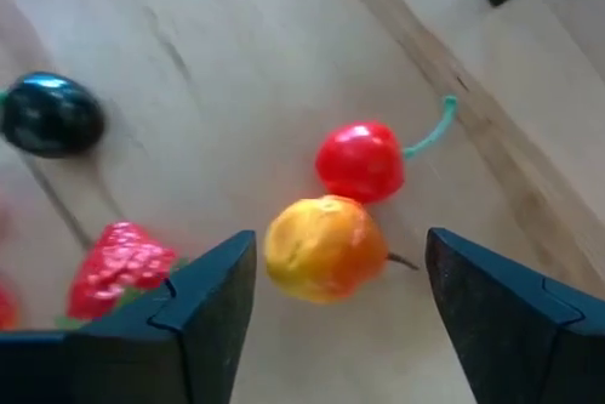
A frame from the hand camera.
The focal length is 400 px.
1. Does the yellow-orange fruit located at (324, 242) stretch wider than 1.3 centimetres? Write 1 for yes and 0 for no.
1
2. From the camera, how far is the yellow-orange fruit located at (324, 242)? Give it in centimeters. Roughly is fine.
About 10 centimetres.
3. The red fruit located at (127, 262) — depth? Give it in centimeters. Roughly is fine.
About 10 centimetres.
